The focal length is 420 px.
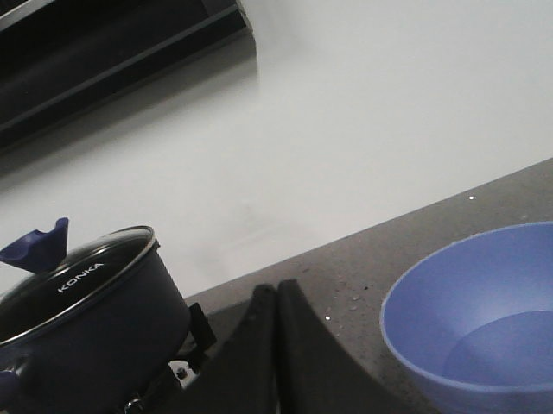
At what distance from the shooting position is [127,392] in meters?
0.313

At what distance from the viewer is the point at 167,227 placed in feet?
2.057

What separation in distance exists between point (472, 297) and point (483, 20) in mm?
396

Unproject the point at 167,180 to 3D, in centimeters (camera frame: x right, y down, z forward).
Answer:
(-16.2, -2.5, 60.8)

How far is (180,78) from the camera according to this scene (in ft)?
1.867

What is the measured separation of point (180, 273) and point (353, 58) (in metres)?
0.399

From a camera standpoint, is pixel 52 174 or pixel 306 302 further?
pixel 52 174

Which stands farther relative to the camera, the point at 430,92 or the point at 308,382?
the point at 430,92

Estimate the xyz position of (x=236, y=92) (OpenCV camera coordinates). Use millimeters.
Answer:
(-59, -142, 571)

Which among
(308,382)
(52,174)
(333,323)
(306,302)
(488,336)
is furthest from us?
(52,174)

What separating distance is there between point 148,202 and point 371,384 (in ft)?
1.930

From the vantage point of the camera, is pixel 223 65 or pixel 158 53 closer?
pixel 158 53

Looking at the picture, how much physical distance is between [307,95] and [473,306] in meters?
0.353

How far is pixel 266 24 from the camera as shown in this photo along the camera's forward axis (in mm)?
543

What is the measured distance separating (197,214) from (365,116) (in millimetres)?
277

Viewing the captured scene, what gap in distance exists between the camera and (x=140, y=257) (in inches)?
13.57

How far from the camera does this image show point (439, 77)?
1.836 ft

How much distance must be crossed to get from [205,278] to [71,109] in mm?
299

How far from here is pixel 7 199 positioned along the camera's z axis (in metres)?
0.633

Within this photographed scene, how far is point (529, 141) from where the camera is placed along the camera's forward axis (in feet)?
1.898

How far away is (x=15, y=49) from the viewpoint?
1.716 ft

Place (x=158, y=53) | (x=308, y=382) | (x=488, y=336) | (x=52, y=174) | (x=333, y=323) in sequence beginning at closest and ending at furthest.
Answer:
(x=308, y=382), (x=488, y=336), (x=333, y=323), (x=158, y=53), (x=52, y=174)

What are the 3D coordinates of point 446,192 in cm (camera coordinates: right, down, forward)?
(23.5, -0.7, 60.0)
